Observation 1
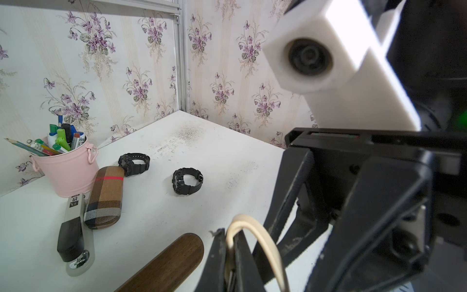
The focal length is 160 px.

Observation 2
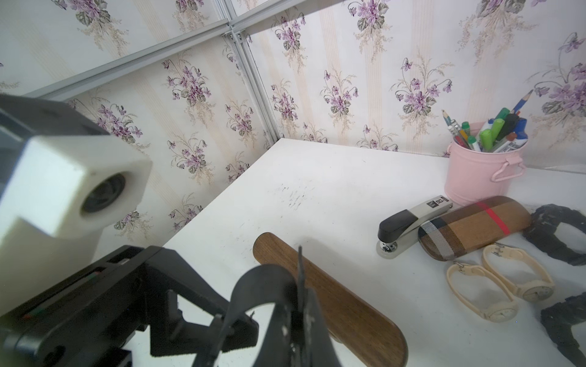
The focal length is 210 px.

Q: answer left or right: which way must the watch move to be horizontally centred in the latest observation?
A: left
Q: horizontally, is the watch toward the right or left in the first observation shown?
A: left
